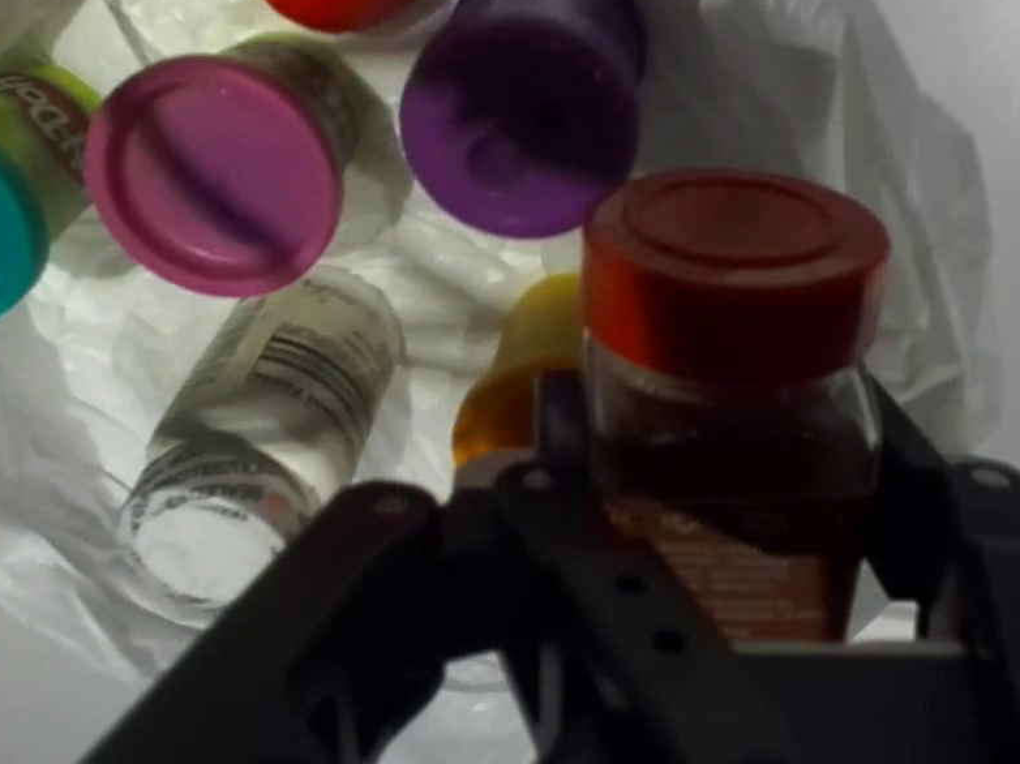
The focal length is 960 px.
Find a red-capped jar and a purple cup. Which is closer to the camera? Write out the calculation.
Red-capped jar: pixel (732, 308), depth ~ 12.4 cm
Purple cup: pixel (523, 117), depth ~ 17.5 cm
Depths: 12.4 < 17.5
Closer: red-capped jar
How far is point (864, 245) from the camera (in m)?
0.13
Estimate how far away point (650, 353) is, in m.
0.13
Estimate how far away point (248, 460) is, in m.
0.20
